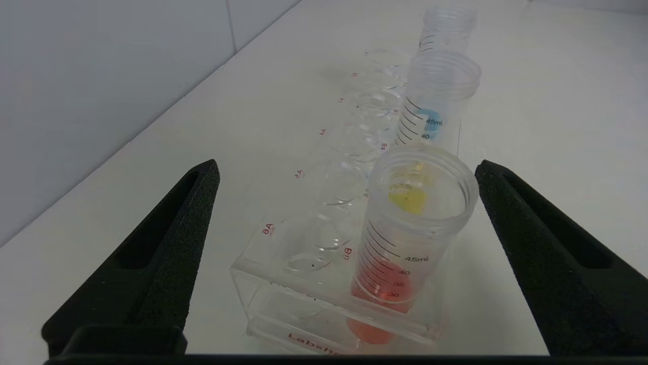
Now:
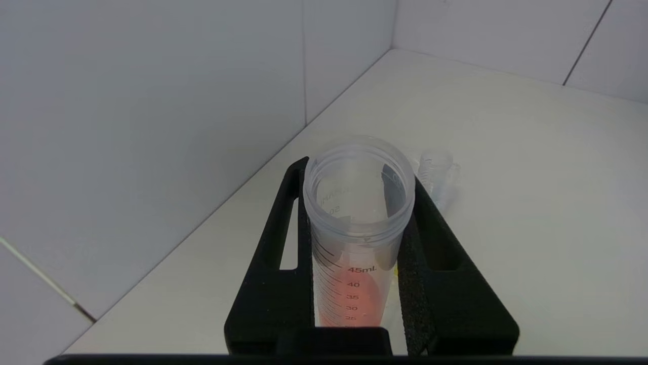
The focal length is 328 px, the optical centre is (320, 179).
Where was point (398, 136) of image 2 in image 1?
[359, 58]
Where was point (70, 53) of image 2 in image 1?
out of view
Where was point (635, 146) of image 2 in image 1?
[624, 51]
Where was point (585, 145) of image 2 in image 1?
[574, 54]
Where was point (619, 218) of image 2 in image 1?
[643, 122]
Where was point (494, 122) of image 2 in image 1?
[469, 39]
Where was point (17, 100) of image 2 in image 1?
out of view
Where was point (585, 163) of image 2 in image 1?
[581, 71]
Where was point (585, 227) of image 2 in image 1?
[611, 135]
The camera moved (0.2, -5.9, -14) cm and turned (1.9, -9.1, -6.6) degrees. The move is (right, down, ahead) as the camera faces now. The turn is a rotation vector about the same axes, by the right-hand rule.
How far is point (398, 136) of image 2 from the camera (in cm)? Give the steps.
Match in image 1: (359, 58)
Lens distortion: small
Without the rotation = (359, 58) rotated by (-1.9, 9.1, 6.6) degrees = (426, 75)
Shift in y = 75 - 136 = -61 px
Pixels from centre = 75 - 179 = -104 px
Depth = (focal length · move down - pixels from centre · move ahead) / shift = (328 · (-5.9) - (-104) · (-14)) / (-61) = (-1935.2 - 1456) / (-61) = -3391.2 / (-61) = 55.6 cm
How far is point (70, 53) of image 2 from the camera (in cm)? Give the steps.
Match in image 1: out of view, so can't triangulate
Depth ≈ 22.7 cm
